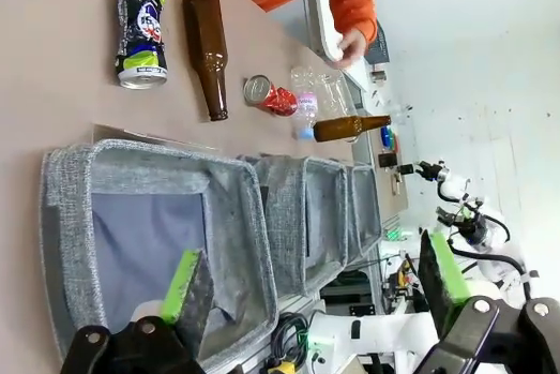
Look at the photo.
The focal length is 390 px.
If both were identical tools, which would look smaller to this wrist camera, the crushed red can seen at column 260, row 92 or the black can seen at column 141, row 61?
the crushed red can

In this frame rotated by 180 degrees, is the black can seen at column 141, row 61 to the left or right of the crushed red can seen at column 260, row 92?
right

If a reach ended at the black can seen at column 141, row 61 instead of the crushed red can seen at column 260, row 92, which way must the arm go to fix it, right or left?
right

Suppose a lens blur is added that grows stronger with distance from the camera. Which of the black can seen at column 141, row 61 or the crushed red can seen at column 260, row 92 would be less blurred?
the black can

